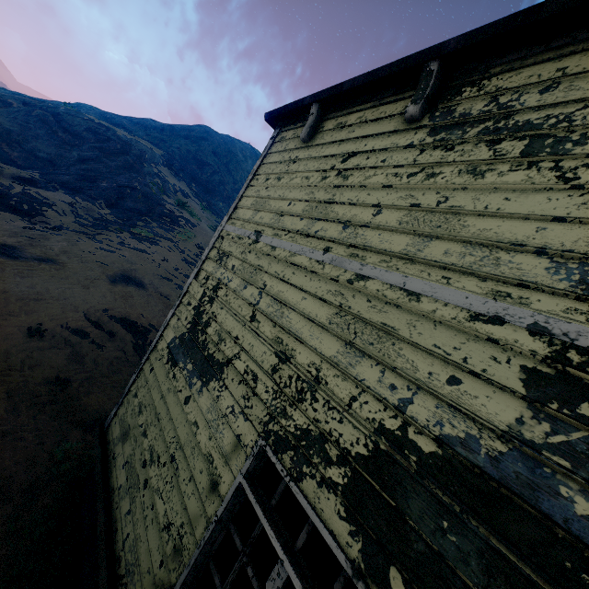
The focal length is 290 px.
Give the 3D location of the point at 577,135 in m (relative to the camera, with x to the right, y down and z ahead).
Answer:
(1.72, -0.96, 1.79)

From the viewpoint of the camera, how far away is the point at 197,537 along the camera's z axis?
8.38 feet

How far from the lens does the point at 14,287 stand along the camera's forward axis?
870cm

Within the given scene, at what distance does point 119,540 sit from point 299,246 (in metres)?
3.94

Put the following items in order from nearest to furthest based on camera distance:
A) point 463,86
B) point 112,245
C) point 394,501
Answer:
point 394,501 → point 463,86 → point 112,245

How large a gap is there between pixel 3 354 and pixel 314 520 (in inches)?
333

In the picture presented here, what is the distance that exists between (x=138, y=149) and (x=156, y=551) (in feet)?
105

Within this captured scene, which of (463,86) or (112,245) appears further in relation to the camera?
(112,245)

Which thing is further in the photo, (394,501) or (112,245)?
(112,245)

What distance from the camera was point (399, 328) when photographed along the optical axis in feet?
6.76

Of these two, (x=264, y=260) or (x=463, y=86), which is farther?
(x=264, y=260)

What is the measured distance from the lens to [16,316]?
7.89 m

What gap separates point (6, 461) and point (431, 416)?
21.4ft

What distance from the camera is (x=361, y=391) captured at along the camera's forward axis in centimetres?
208

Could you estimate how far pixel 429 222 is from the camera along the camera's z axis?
7.40 ft

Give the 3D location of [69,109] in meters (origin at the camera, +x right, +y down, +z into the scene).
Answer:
(-20.84, -17.09, 27.28)

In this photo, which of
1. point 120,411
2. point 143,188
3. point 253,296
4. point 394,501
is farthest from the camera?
point 143,188

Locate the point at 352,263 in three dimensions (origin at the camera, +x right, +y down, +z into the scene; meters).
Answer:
(0.52, -0.27, 2.61)

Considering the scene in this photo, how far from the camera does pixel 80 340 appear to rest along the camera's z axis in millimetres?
8703

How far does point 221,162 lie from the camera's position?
133 ft

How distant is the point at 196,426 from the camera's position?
10.6ft

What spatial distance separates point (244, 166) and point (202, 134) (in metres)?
7.05

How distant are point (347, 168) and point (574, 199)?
2.08 meters
